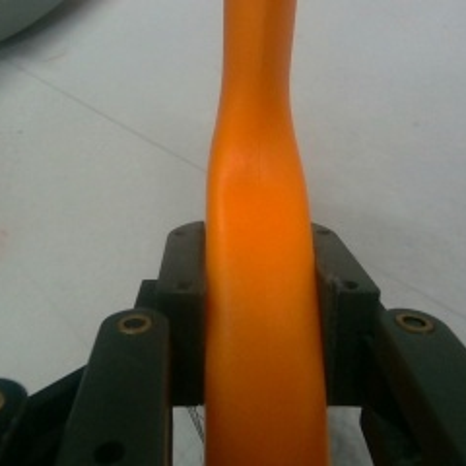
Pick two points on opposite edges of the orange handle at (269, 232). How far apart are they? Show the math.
Physical span ≈ 2.1 cm
Edges: (208, 232), (309, 232)
Span in the image = 309 − 208 = 101 px
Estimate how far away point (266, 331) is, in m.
0.08
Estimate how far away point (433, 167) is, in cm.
15.6
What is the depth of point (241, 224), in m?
0.09
